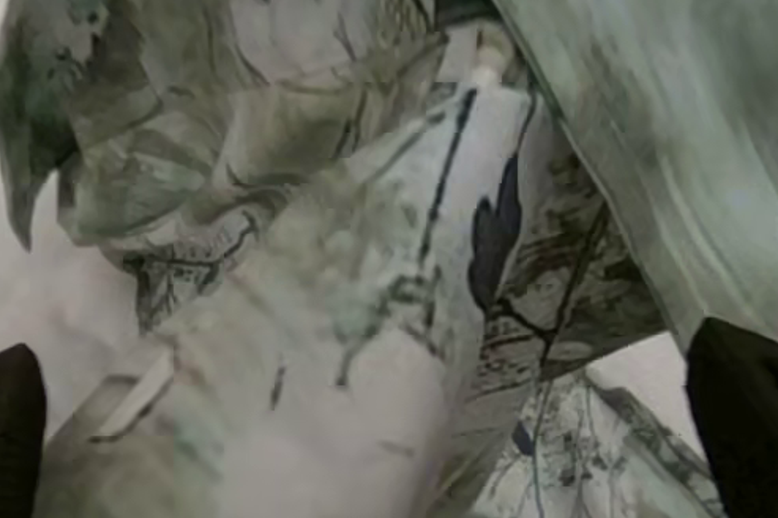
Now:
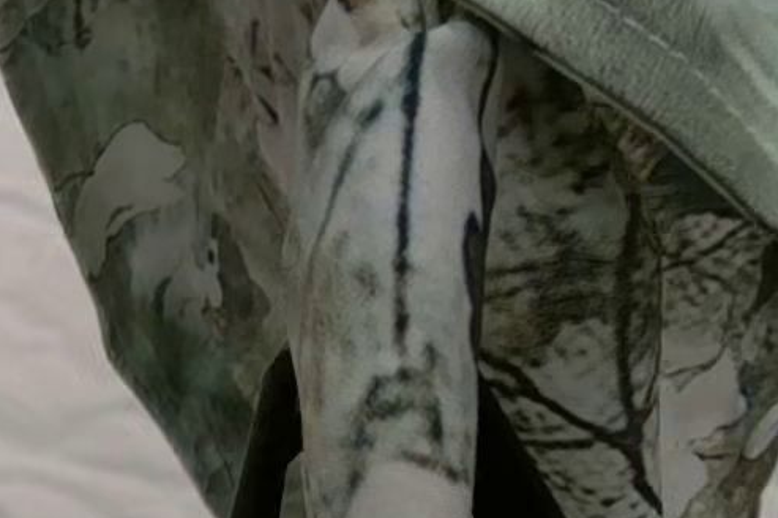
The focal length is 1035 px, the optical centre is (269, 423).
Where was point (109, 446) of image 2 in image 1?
out of view
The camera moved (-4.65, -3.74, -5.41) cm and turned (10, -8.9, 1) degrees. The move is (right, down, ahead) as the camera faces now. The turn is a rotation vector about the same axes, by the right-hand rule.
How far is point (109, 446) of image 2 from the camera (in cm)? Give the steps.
Match in image 1: out of view, so can't triangulate
Estimated depth ~ 57.1 cm
